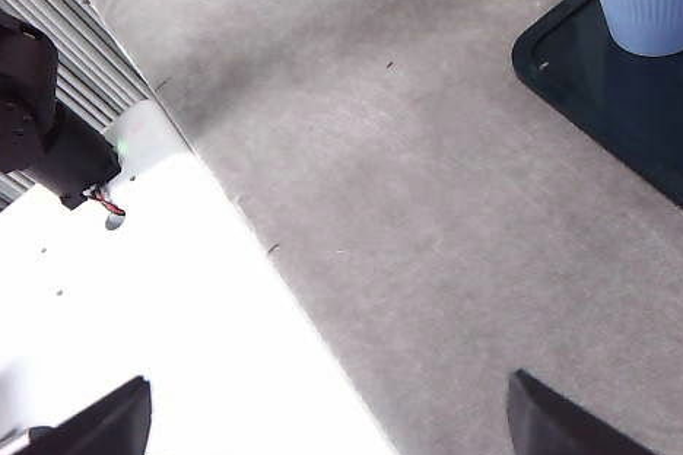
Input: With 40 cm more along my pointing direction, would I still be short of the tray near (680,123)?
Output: no
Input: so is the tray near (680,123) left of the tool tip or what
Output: no
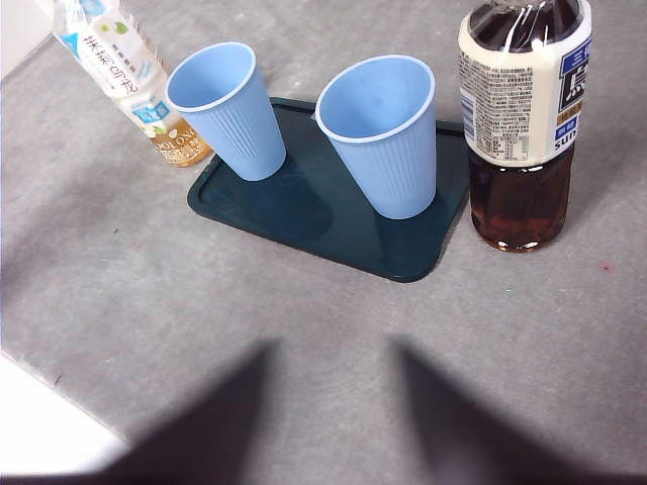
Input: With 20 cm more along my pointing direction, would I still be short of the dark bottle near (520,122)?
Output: no
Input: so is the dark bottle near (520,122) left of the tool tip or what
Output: no
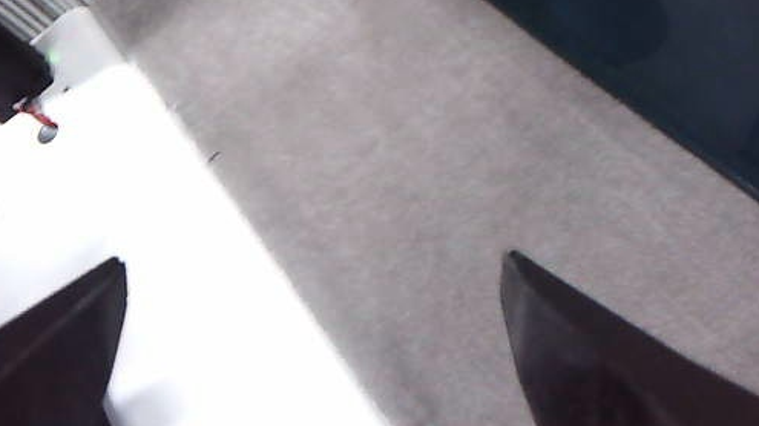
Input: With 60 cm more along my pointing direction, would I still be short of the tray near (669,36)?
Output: no
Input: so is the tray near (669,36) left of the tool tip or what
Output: no
